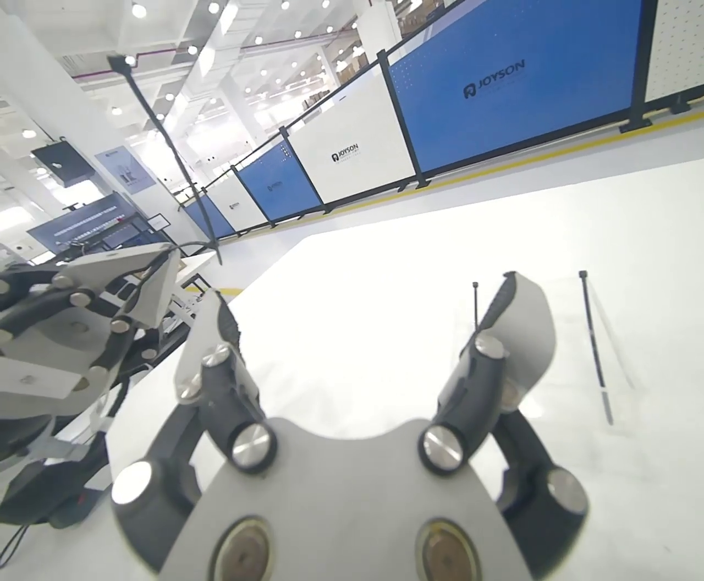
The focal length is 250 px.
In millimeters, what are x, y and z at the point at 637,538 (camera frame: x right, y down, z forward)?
(128, 125, 113)

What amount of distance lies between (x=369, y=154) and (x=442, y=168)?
2.255 ft

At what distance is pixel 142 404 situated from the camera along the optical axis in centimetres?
40.5

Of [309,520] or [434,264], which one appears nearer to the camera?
[309,520]

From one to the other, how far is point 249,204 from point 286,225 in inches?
27.90

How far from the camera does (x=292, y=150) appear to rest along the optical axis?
8.537 ft

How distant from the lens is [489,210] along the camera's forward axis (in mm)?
400

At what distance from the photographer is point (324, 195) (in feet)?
9.284

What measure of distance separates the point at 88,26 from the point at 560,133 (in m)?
5.519

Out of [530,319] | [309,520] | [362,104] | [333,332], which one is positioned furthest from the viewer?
[362,104]

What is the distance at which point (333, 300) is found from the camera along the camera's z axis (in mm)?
400

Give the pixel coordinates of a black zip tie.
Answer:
[165, 138]

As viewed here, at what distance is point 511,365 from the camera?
0.075 meters

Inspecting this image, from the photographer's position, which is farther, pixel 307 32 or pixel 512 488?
pixel 307 32

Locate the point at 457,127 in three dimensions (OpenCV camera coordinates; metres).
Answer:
(0.717, -1.152, 1.936)

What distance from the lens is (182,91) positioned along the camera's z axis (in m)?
4.356

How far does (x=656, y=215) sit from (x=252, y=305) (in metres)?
0.615

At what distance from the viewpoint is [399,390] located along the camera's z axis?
0.231m
